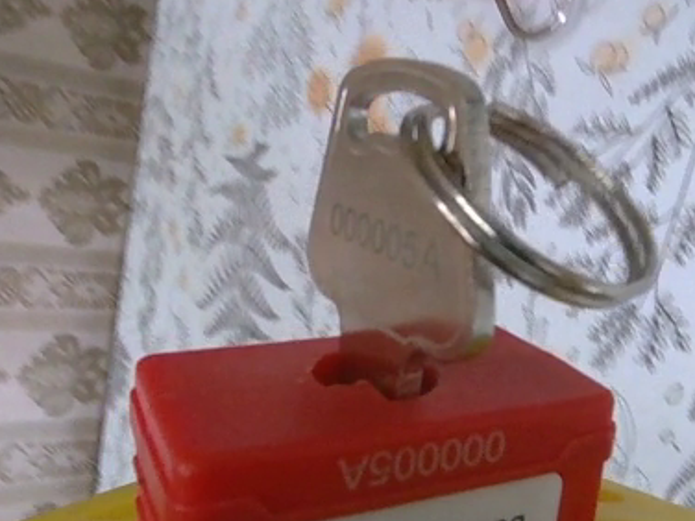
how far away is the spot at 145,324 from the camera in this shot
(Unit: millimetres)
522
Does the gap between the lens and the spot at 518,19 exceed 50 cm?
nope
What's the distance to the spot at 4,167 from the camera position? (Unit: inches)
21.0
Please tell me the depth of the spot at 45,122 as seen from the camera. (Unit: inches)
21.5
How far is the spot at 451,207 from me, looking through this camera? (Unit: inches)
2.6
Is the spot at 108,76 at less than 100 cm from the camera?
yep
